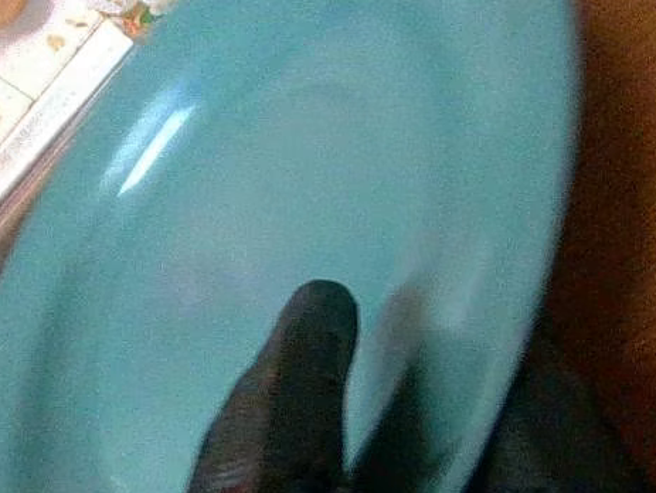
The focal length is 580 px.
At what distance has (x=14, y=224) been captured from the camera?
0.535m

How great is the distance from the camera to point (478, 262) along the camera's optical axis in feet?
0.256

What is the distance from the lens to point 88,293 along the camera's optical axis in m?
0.223

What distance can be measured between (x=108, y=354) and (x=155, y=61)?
0.112m

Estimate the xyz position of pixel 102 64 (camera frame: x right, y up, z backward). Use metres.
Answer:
(-0.200, 0.162, -0.514)

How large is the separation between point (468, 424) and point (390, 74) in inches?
3.87

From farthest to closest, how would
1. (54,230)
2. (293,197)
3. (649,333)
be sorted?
(54,230)
(293,197)
(649,333)

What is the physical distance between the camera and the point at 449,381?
70 mm

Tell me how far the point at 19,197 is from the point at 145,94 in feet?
1.202

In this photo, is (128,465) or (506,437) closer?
(506,437)

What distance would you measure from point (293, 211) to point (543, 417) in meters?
0.102

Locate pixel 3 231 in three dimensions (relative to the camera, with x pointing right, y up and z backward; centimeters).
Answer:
(-30.0, 1.4, -53.8)

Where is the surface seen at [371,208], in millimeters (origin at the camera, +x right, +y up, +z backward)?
(10, 8, -129)

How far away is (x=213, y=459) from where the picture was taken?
6.4 cm

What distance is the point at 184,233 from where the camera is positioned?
200 millimetres

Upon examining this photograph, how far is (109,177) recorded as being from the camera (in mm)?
238

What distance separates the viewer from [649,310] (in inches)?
3.62

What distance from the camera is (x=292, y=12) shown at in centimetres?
18.6

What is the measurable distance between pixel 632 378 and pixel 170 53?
0.642ft

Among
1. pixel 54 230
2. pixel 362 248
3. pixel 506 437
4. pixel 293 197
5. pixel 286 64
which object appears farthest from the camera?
pixel 54 230

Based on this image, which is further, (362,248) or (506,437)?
(362,248)

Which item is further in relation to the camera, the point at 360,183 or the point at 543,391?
the point at 360,183

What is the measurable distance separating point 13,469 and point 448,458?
16.9 centimetres
